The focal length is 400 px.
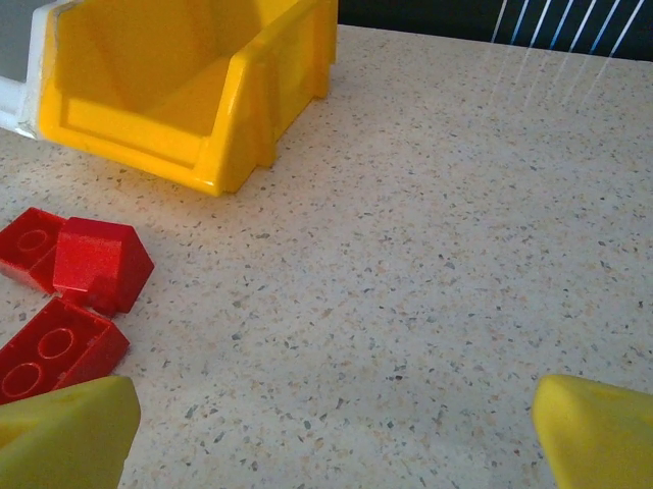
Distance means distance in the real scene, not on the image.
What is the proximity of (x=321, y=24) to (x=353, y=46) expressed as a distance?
0.385 ft

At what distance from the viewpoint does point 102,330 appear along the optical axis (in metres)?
0.164

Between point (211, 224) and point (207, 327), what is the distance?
6.5cm

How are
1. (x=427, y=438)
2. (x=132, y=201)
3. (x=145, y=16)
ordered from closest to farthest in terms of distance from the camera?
(x=427, y=438) → (x=132, y=201) → (x=145, y=16)

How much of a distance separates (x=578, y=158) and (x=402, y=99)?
0.132m

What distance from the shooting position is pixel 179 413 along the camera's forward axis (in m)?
0.161

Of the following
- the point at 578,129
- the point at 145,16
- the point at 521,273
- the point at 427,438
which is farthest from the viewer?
the point at 578,129

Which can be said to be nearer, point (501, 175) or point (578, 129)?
point (501, 175)

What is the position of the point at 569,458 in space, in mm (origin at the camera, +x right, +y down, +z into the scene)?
(49, 43, 81)

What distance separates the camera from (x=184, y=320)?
0.615 ft

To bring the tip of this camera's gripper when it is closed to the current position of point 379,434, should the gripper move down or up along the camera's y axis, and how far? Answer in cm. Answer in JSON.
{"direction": "down", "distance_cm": 3.9}

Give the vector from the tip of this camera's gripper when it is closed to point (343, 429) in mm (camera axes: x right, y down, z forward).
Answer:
(5, 38, 66)

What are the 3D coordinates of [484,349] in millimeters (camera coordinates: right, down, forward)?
(71, 46, 181)

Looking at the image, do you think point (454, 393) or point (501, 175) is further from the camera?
point (501, 175)

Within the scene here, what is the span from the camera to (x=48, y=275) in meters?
0.184

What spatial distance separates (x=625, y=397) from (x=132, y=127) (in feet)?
0.755

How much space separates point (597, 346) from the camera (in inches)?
7.17

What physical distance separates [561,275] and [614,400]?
0.150m

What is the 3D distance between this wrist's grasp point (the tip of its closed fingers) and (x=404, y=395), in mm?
85

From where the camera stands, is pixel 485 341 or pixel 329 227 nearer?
pixel 485 341

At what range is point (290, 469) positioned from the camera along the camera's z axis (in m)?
0.149

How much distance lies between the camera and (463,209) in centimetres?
23.7

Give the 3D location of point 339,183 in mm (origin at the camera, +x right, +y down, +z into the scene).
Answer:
(7, -40, 248)

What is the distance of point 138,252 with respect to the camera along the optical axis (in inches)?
7.44

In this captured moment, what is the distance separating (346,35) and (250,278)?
288 millimetres

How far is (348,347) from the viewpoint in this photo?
18.0 cm

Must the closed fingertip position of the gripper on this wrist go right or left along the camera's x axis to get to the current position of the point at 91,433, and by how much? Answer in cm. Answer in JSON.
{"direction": "left", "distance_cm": 4.8}
